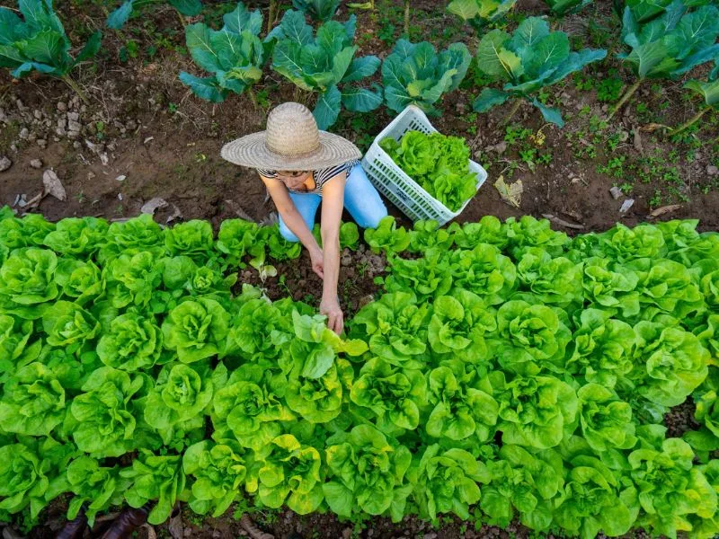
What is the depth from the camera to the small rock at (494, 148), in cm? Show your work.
Opposite edges: (486, 152), (506, 144)
True span across the line of sight ≈ 21.3 cm
Span in pixels = √((506 - 486)² + (152 - 144)²) = 22 px
Focal length ≈ 420 px
Distance from the camera = focal length × true span / span in pixels = 420 × 21.3 / 22 = 406.6 cm
